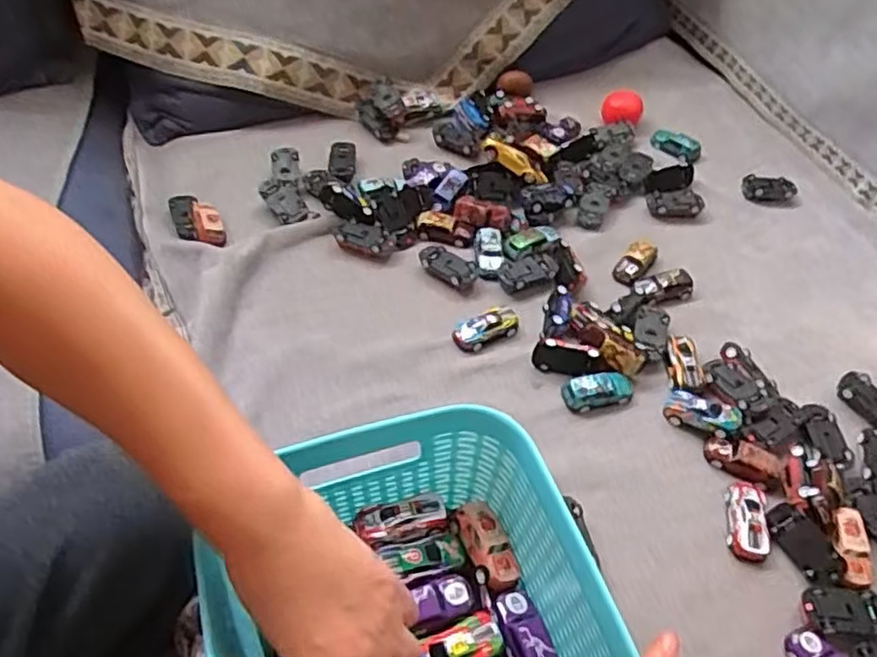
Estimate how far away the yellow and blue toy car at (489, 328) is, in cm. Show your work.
Edge pixels: (454, 345), (516, 315)
Physical span ≈ 6.4 cm
Span in pixels = √((516 − 454)² + (345 − 315)²) = 69 px
Focal length ≈ 680 px
Distance = focal length × physical span ÷ span in pixels = 680 × 6.4 ÷ 69 = 63.1 cm
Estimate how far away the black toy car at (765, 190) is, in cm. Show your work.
Edge pixels: (741, 188), (797, 193)
Physical span ≈ 6.8 cm
Span in pixels = √((797 − 741)² + (193 − 188)²) = 56 px
Distance = focal length × physical span ÷ span in pixels = 680 × 6.8 ÷ 56 = 82.6 cm
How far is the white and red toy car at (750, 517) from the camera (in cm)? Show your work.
Edge pixels: (744, 482), (750, 563)
Physical span ≈ 6.6 cm
Span in pixels = √((750 − 744)² + (563 − 482)²) = 81 px
Distance = focal length × physical span ÷ span in pixels = 680 × 6.6 ÷ 81 = 55.4 cm
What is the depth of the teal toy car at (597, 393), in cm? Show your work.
Edge pixels: (562, 399), (632, 385)
Physical span ≈ 6.3 cm
Span in pixels = √((632 − 562)² + (399 − 385)²) = 71 px
Distance = focal length × physical span ÷ span in pixels = 680 × 6.3 ÷ 71 = 60.3 cm
